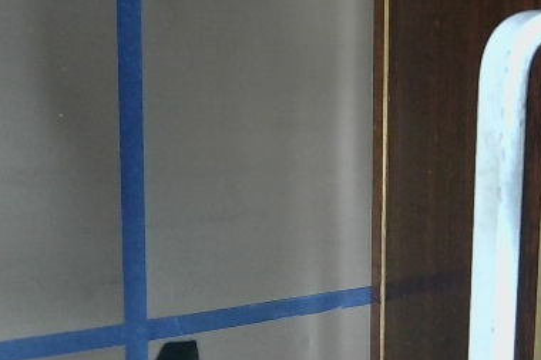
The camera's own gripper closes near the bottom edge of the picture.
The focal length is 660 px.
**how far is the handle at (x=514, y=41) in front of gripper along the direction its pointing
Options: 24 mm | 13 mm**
24 mm

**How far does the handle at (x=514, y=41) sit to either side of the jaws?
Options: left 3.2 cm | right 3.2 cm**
right 3.2 cm

